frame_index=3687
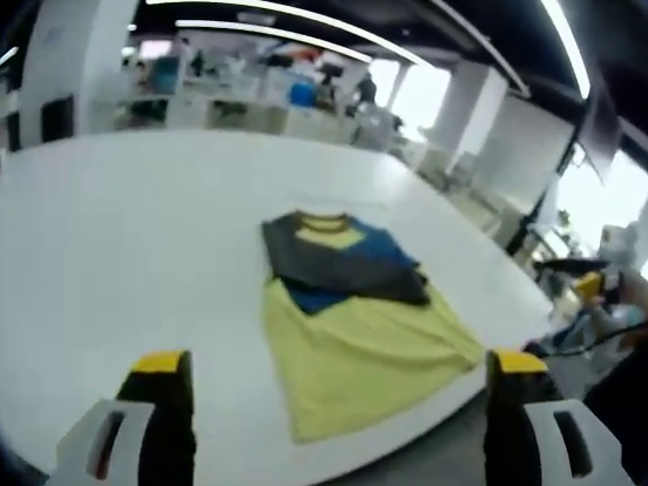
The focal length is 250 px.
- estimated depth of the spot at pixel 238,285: 36 cm.
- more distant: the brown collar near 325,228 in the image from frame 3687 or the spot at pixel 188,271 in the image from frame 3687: The brown collar near 325,228 in the image from frame 3687.
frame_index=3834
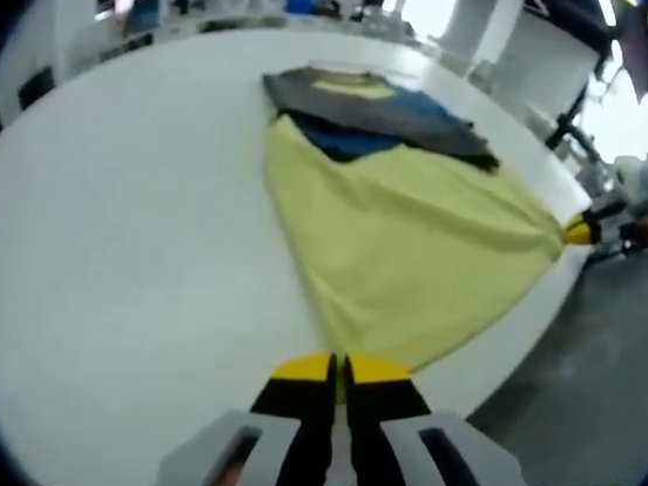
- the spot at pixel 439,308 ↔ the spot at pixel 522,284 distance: 11 cm.
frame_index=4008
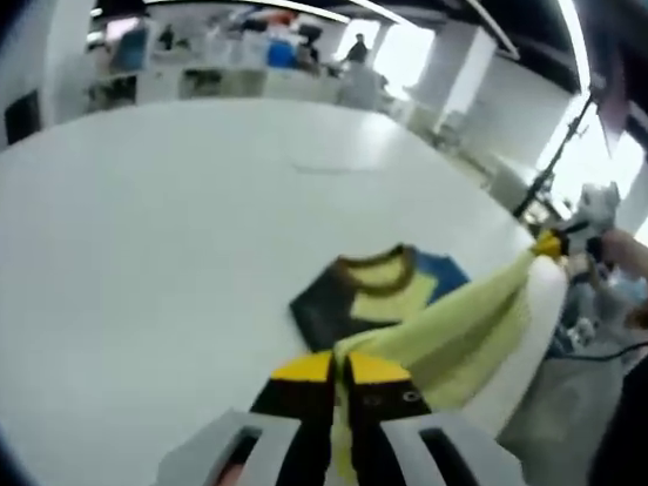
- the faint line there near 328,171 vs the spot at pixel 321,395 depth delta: 46 cm.
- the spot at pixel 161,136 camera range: 48 cm.
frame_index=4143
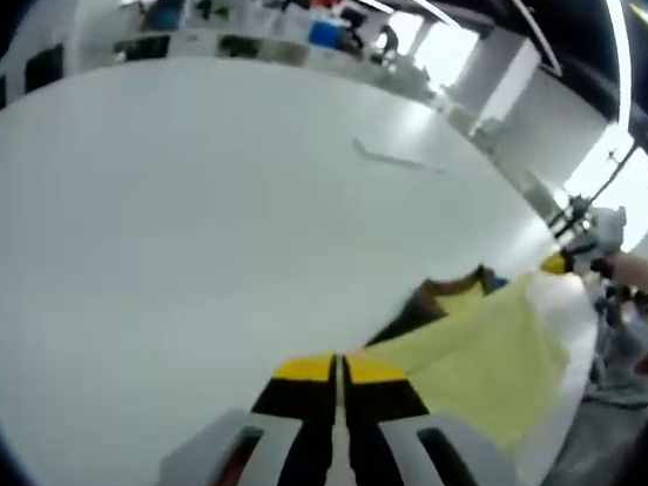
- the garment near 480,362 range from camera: 20 cm.
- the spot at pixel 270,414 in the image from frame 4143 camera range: 6 cm.
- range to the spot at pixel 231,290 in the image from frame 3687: 35 cm.
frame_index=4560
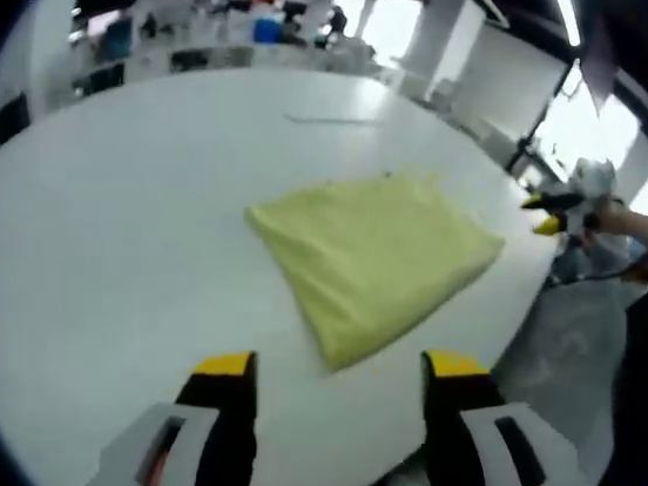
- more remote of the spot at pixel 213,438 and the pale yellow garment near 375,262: The pale yellow garment near 375,262.
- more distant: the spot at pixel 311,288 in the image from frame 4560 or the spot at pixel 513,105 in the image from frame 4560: The spot at pixel 513,105 in the image from frame 4560.
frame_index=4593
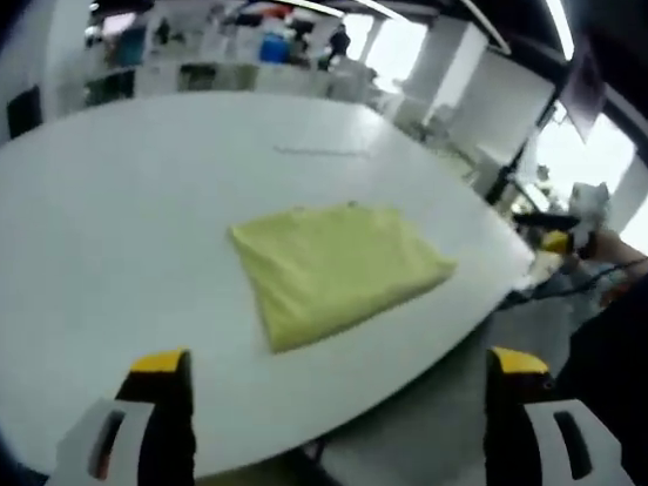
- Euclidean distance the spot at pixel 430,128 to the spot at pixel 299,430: 417 cm.
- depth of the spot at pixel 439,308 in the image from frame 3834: 15 cm.
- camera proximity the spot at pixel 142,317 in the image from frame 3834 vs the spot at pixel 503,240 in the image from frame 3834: The spot at pixel 142,317 in the image from frame 3834.
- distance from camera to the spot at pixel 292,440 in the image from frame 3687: 21 cm.
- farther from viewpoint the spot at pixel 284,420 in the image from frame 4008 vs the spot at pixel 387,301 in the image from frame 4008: The spot at pixel 387,301 in the image from frame 4008.
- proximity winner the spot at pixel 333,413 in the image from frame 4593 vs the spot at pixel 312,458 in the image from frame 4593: The spot at pixel 312,458 in the image from frame 4593.
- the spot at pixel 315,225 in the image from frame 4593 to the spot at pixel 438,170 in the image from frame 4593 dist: 69 cm.
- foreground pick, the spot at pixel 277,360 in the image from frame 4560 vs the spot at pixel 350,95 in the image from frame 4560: The spot at pixel 277,360 in the image from frame 4560.
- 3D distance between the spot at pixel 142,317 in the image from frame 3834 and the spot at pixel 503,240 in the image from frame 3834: 30 cm.
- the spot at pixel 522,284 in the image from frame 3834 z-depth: 18 cm.
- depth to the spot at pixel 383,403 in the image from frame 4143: 7 cm.
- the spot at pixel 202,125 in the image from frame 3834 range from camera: 23 cm.
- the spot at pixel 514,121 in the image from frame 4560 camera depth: 305 cm.
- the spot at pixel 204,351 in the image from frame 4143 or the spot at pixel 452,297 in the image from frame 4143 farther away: The spot at pixel 452,297 in the image from frame 4143.
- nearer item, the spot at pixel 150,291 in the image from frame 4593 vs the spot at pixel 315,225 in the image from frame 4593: The spot at pixel 150,291 in the image from frame 4593.
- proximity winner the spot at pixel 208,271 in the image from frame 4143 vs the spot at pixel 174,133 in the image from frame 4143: The spot at pixel 208,271 in the image from frame 4143.
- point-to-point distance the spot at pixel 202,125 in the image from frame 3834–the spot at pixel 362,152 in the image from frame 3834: 18 cm.
